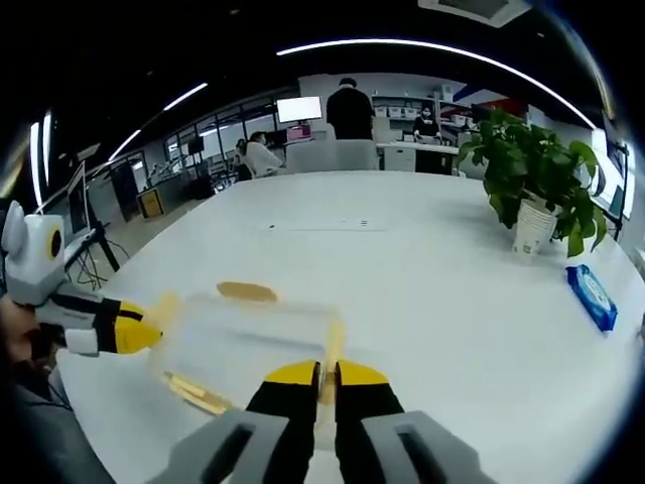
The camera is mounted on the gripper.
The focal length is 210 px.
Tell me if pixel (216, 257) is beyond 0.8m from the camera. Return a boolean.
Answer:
false
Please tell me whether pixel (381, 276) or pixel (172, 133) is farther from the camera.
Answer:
pixel (172, 133)
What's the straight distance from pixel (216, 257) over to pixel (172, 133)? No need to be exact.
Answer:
about 5.83m
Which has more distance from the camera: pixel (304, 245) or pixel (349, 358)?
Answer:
pixel (304, 245)
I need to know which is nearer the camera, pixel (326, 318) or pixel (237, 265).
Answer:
pixel (326, 318)
